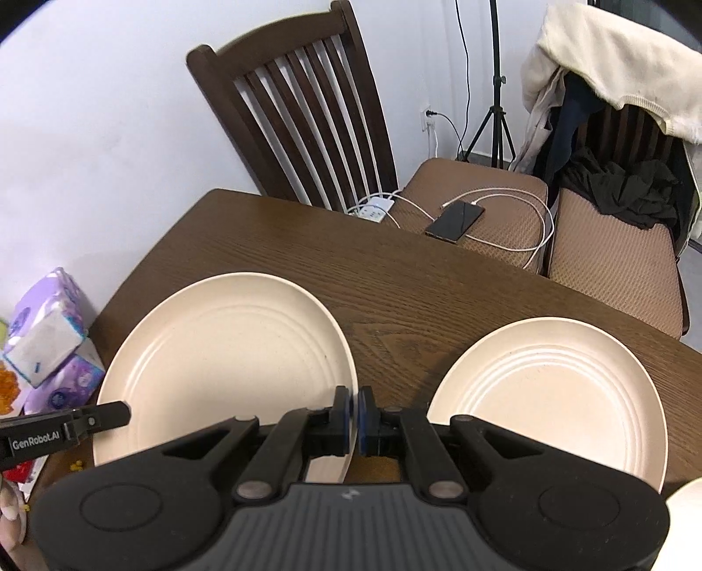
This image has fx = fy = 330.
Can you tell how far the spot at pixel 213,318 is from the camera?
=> 19.8 cm.
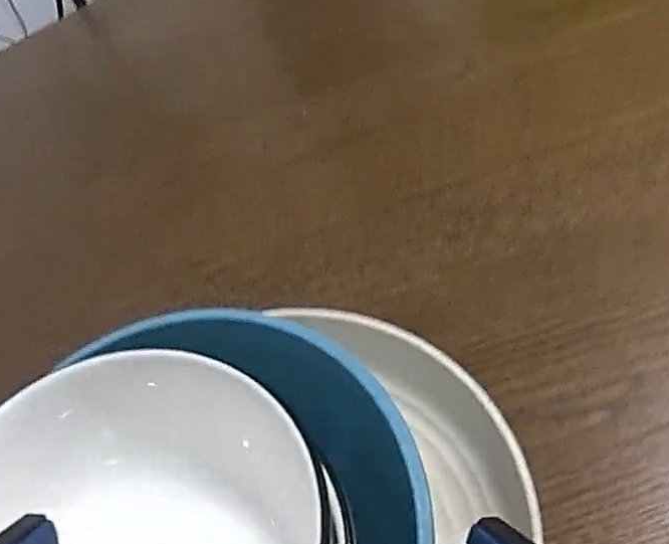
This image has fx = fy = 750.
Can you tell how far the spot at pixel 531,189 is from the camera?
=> 34.2 cm.
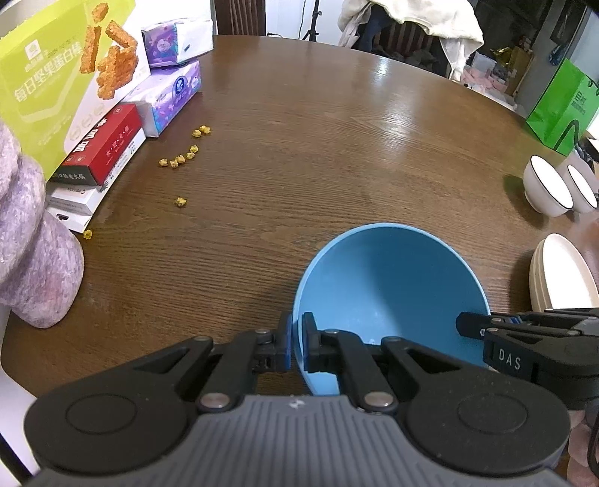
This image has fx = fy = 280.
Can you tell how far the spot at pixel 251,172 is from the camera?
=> 30.5 cm.
